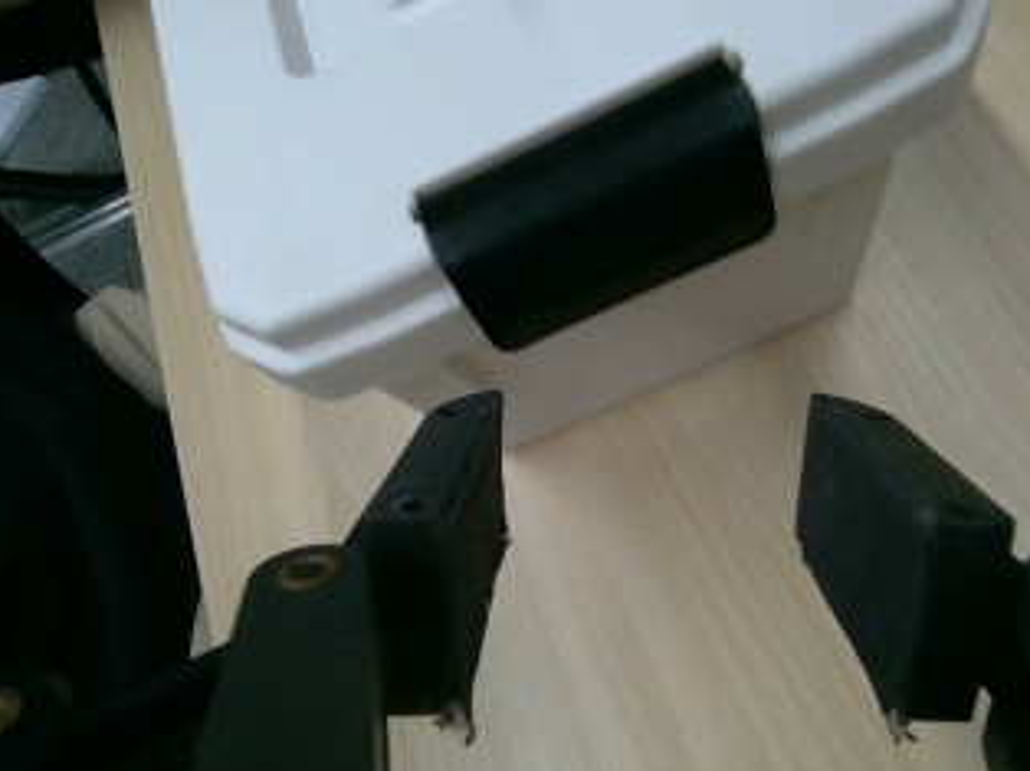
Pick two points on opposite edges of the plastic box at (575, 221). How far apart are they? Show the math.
Actual size ~ 18.1 cm
Edge pixels: (195, 221), (874, 221)
Size in pixels = 874 - 195 = 679 px
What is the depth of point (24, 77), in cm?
117.1
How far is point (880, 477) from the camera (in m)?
0.080
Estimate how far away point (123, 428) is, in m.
0.381
